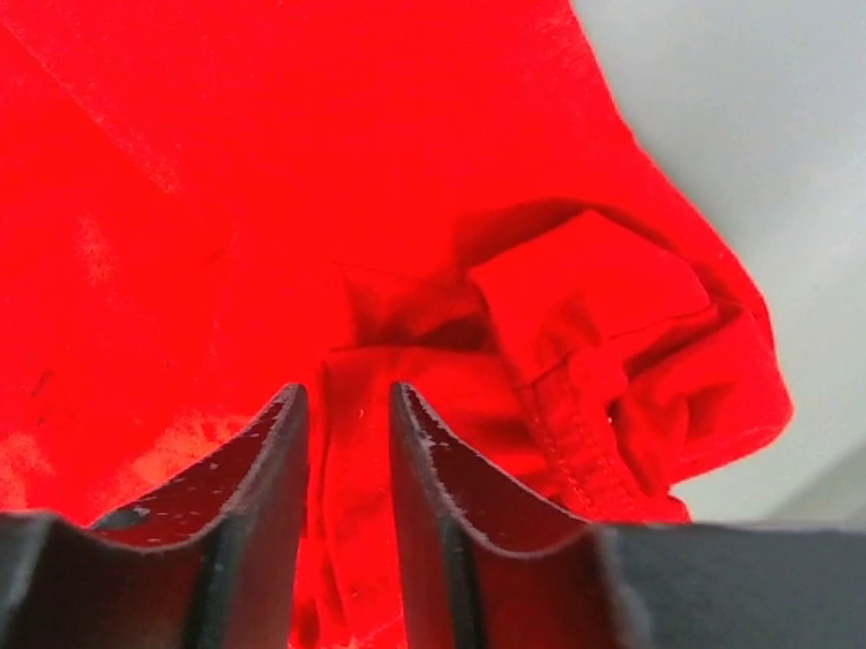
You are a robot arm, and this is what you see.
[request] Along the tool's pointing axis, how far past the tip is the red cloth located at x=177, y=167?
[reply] 3.5 cm
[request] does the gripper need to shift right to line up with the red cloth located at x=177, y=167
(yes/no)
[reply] no
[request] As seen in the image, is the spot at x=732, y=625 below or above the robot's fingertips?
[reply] below
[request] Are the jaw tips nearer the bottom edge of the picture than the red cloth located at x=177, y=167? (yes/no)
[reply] yes
